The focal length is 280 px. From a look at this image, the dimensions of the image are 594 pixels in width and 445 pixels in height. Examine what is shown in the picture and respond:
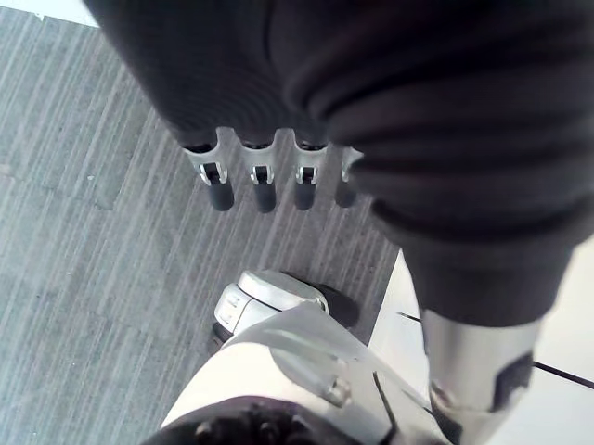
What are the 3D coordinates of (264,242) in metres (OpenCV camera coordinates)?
(-0.086, 0.024, 0.590)

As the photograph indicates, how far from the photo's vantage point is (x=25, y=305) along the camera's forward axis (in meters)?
0.60

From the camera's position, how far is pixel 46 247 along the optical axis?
1.966ft

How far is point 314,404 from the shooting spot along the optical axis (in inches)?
2.53

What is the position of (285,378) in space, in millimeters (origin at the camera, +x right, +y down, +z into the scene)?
(-5, 38, 72)

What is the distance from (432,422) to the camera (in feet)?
0.34

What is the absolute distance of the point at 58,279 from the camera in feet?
1.96

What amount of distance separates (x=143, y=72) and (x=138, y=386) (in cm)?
71.0

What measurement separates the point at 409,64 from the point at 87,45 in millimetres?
843

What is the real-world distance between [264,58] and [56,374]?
823 millimetres

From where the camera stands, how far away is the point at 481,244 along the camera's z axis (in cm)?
4.9

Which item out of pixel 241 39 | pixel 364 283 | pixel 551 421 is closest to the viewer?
pixel 241 39

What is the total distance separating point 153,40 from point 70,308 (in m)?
0.74

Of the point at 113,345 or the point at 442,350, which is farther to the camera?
the point at 113,345

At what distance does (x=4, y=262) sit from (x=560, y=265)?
2.941ft

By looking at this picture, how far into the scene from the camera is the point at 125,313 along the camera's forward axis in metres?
0.59

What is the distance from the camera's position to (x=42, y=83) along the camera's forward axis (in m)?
0.61

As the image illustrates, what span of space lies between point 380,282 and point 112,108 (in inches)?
26.98

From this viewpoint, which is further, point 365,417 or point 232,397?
point 232,397

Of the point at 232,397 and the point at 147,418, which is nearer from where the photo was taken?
the point at 232,397

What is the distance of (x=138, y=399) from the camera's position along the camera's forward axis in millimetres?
595

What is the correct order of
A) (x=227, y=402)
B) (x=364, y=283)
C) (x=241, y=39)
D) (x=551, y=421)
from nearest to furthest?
(x=241, y=39) < (x=227, y=402) < (x=551, y=421) < (x=364, y=283)

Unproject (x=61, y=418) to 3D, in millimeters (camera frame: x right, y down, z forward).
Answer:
(-531, 408, 600)
